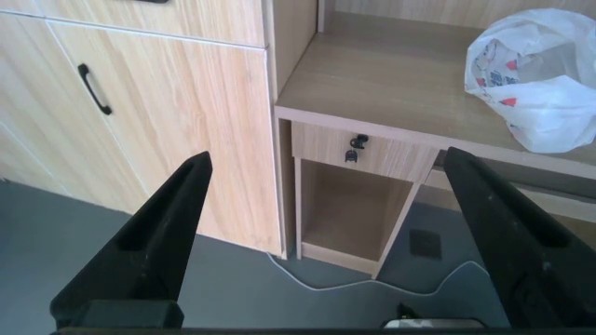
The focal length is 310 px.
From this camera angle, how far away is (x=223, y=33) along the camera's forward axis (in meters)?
0.48

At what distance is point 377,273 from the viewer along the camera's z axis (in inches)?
37.95

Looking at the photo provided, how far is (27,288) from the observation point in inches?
39.02

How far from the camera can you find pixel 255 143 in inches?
25.23

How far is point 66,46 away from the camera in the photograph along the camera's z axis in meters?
0.58

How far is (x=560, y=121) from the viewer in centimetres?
45.6

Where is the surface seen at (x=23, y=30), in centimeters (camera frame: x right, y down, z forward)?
(-51.7, -27.3, 58.7)

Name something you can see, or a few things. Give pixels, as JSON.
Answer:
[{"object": "bag", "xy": [535, 79]}]

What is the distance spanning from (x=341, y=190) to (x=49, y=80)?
2.796 ft

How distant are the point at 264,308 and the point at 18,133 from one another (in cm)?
88.0

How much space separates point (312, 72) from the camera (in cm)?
62.8

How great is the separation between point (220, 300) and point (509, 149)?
87.4 cm

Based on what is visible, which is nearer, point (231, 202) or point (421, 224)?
point (231, 202)

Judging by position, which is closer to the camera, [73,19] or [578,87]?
[578,87]

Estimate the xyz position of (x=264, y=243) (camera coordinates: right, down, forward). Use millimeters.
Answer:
(-100, 216, 956)

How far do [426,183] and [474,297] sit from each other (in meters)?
0.61

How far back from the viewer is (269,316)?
946 millimetres

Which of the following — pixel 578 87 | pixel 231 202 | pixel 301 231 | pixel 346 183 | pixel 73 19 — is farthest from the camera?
pixel 346 183
